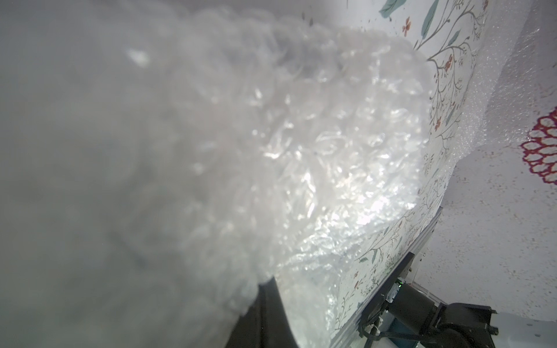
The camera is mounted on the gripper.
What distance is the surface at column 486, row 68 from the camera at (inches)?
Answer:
approximately 12.0 in
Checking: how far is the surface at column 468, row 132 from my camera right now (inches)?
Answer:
approximately 14.4 in
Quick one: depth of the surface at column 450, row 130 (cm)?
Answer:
approximately 30.6 cm
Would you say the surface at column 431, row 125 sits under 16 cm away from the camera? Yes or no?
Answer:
no
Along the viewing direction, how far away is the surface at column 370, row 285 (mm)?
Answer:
approximately 326 mm
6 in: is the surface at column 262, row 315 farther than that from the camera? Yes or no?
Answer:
no
